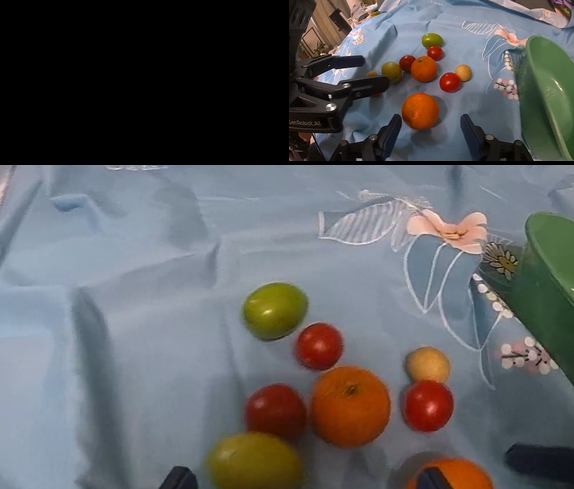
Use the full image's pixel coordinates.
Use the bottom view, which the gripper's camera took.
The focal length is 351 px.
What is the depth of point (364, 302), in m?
0.247
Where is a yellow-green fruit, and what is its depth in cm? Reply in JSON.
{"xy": [253, 467], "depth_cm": 14.6}
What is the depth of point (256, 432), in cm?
17.0
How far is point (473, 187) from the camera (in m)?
0.371
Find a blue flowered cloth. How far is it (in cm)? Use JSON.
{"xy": [139, 234], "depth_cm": 22.5}
